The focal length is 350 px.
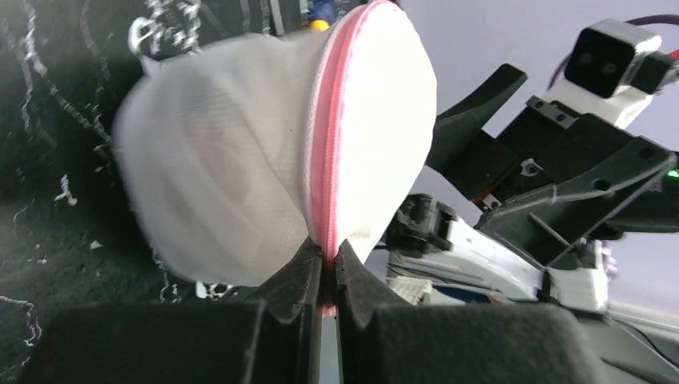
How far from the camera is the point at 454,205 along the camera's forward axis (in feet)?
2.578

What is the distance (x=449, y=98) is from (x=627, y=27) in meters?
0.459

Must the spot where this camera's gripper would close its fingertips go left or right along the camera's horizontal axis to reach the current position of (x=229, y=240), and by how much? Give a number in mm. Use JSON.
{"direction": "left", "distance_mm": 44}

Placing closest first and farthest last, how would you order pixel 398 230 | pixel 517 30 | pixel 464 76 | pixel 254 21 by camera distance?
1. pixel 254 21
2. pixel 398 230
3. pixel 517 30
4. pixel 464 76

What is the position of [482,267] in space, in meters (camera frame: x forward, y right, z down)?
(0.529, 0.229, 0.111)

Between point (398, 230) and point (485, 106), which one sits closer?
point (485, 106)

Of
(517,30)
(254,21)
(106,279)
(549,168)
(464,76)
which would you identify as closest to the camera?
(106,279)

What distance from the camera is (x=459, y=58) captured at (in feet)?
2.144

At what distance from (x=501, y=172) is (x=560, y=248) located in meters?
0.071

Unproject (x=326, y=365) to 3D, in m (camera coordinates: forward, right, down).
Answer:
(0.552, -0.011, 0.272)

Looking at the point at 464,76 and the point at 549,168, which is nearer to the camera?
the point at 549,168

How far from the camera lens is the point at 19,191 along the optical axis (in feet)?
0.519

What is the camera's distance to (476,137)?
0.282 meters

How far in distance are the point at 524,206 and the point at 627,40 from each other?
137mm

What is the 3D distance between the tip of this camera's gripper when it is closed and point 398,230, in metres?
0.345

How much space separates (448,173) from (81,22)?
26.3 cm

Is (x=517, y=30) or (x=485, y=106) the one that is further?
(x=517, y=30)

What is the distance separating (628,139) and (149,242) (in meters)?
0.319

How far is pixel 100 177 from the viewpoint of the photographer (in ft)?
0.626

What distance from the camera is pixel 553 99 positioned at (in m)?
0.272

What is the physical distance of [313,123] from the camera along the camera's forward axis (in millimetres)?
111

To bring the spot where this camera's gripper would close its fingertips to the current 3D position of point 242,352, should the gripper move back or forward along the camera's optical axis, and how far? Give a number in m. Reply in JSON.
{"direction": "back", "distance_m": 0.117}

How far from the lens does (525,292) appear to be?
0.542 metres

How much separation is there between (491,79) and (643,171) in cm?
12.3

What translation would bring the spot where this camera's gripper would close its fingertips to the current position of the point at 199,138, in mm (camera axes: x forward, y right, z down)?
(-3, -54, -42)

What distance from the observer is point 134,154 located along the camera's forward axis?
17.3 cm

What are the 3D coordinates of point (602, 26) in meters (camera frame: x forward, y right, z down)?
(0.237, 0.187, -0.117)
